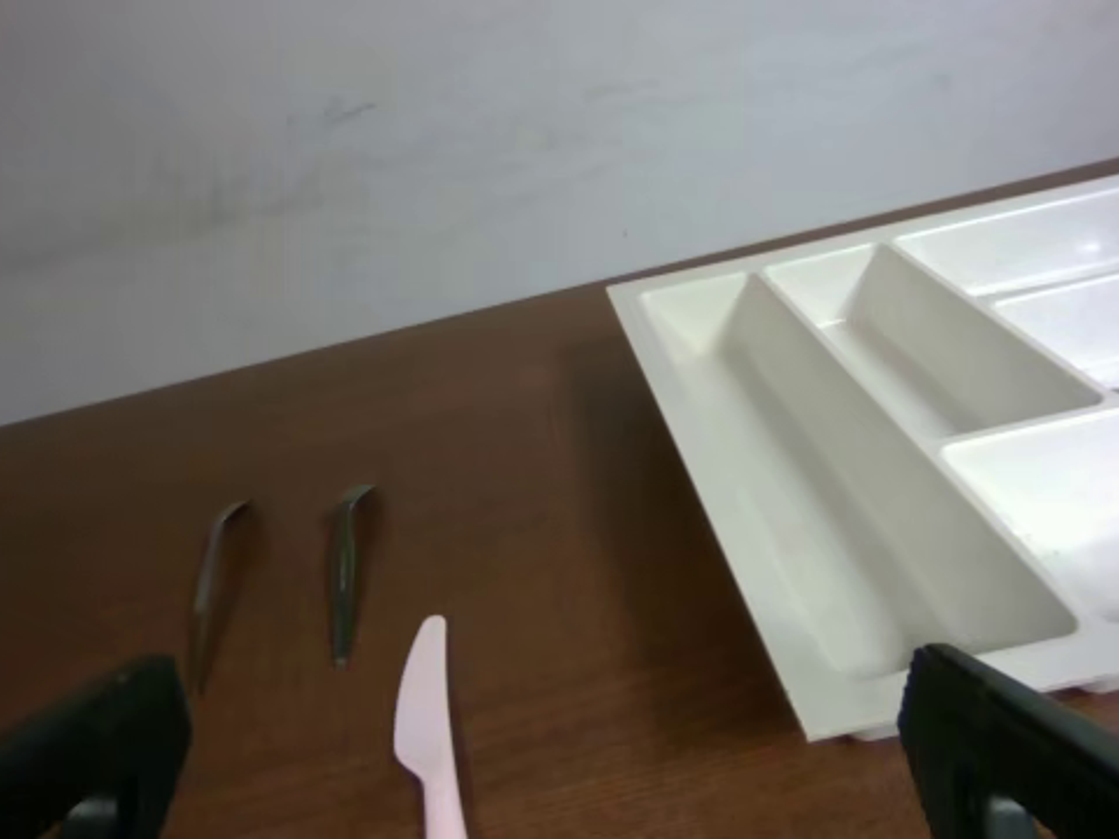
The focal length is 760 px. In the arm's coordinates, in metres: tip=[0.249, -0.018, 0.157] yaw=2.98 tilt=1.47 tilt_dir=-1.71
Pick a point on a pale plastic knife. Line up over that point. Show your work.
Pale plastic knife: at (420, 730)
Going straight down, the gripper lands: below the image
Error right in the image ≈ -0.080 m
Error up in the image ≈ 0.120 m
Image right, in the arm's axes = (cos(yaw), sin(yaw)) = (cos(2.98), sin(2.98)) = (-0.987, 0.161)
Image up, in the arm's axes = (-sin(yaw), cos(yaw)) = (-0.161, -0.987)
Move = error right * image right + error up * image up = -0.080 * (-0.987, 0.161) + 0.120 * (-0.161, -0.987) = (0.060, -0.131) m
New position = tip + move = (0.249, -0.018) + (0.060, -0.131) = (0.309, -0.149) m
Distance to move = sqrt(0.060^2 + (-0.131)^2) = 0.144 m
Lined up before the move (within 0.02 m)? 0.144 >= 0.02, so no
